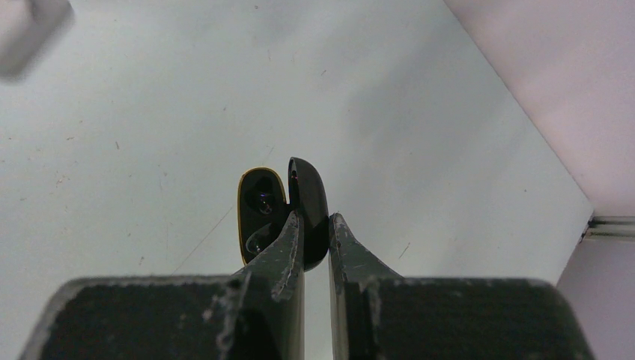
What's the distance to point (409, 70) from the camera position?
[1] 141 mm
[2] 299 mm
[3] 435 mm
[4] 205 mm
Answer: 3
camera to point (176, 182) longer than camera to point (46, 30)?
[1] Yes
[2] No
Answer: 1
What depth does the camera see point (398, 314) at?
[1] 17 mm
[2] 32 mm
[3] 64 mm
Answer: 2
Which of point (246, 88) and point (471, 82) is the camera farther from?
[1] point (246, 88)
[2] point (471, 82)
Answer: 2
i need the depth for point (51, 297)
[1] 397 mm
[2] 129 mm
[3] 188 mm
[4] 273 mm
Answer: 4
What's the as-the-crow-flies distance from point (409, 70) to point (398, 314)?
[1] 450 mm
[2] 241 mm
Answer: 1
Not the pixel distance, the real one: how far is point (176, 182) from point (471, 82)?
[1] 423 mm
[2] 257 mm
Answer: 1
